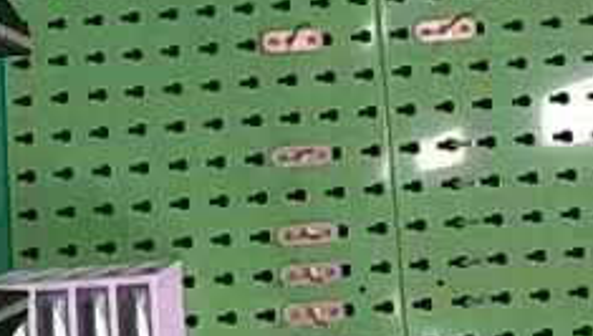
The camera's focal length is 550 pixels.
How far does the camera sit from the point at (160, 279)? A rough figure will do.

Looks like 56 centimeters.

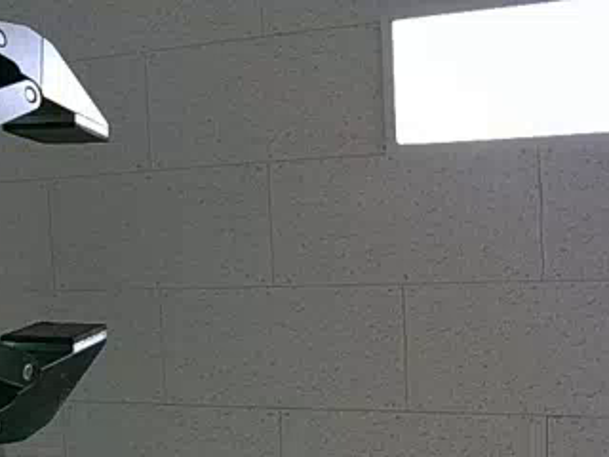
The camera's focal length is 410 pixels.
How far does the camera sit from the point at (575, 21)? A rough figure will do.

Looks like 89 centimeters.

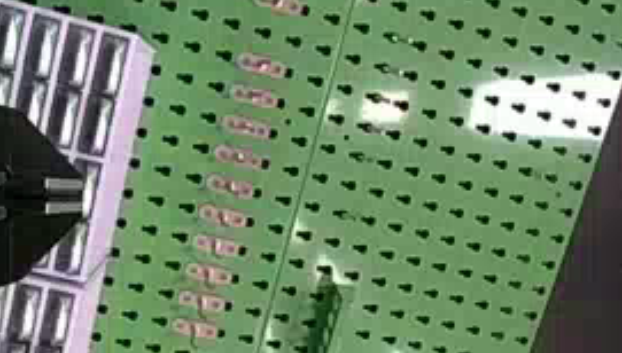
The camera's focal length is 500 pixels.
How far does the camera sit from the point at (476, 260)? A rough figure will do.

Looks like 89 centimeters.

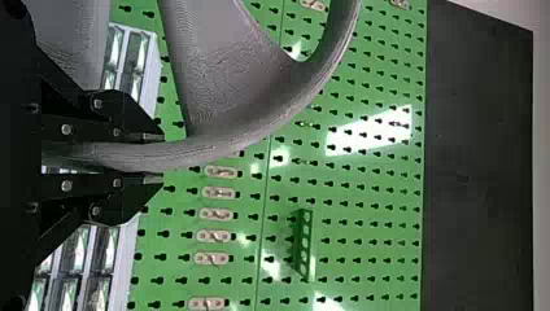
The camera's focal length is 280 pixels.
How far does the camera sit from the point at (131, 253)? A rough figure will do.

Looks like 56 centimeters.

